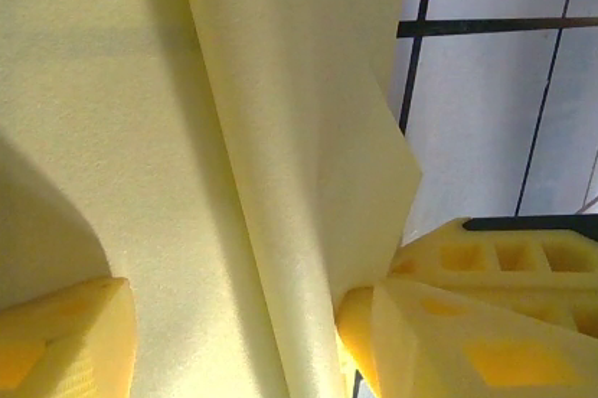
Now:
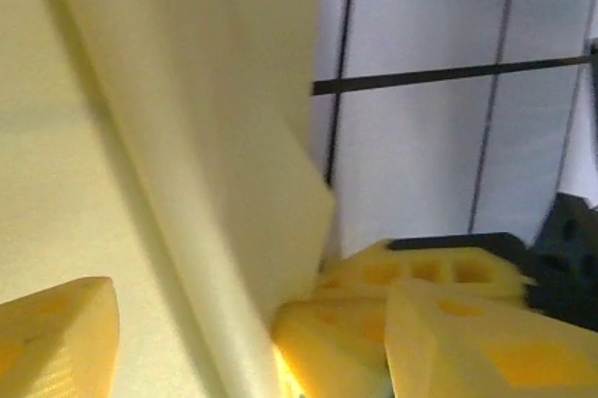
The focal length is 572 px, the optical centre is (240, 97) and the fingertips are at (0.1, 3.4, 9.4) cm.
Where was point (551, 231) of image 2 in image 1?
out of view
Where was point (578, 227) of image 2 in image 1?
out of view
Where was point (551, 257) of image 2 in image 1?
out of view
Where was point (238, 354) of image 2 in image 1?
[310, 339]
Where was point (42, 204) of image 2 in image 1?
[103, 156]
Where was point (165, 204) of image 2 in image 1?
[250, 167]
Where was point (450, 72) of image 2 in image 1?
[521, 23]
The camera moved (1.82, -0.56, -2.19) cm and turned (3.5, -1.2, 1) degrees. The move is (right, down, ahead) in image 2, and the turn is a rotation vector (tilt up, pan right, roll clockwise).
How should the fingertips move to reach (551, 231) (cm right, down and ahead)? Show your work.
Same point in image 1: out of view, so can't triangulate
Depth ≈ 17.4 cm
Right of the camera = (x − centre x) × depth ÷ focal length = (551 − 240) × 17.4 ÷ 572 = 9.5 cm
Down from the camera = (y − centre y) × depth ÷ focal length = (231 − 97) × 17.4 ÷ 572 = 4.1 cm
From the fingertips = (right, down, depth) − fingertips = (9.5, 4.1, 17.4) − (0.1, 3.4, 9.4) = (9.4, 0.7, 8.0) cm
Between the fingers? no
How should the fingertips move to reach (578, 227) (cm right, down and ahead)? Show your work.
Same point in image 1: out of view, so can't triangulate
Depth ≈ 16.2 cm
Right of the camera = (x − centre x) × depth ÷ focal length = (578 − 240) × 16.2 ÷ 572 = 9.6 cm
Down from the camera = (y − centre y) × depth ÷ focal length = (227 − 97) × 16.2 ÷ 572 = 3.7 cm
From the fingertips = (right, down, depth) − fingertips = (9.6, 3.7, 16.2) − (0.1, 3.4, 9.4) = (9.5, 0.3, 6.8) cm
Between the fingers? no
